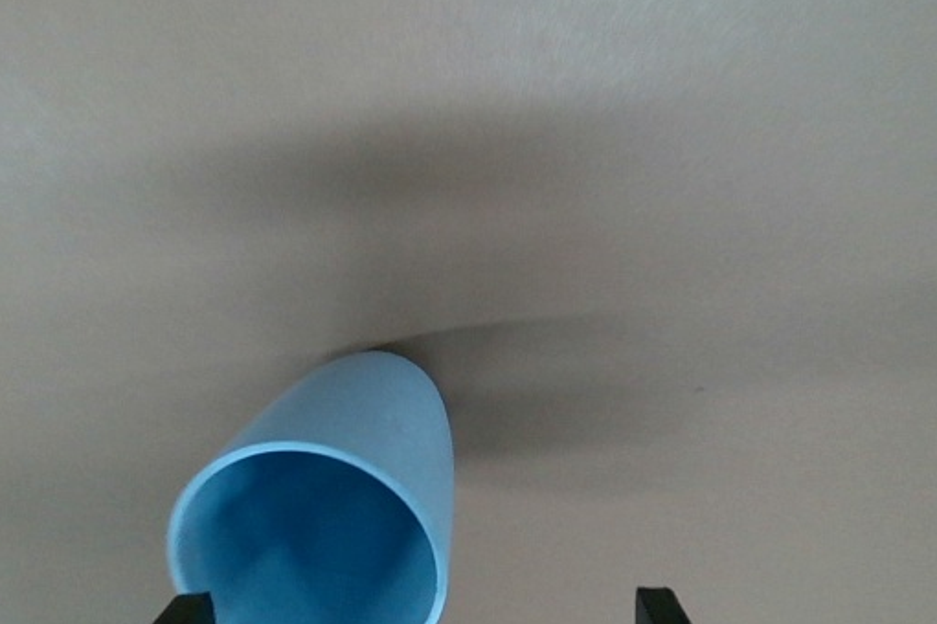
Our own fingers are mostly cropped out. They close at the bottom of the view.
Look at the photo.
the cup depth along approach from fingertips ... 3.6 inches.
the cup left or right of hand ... Left.
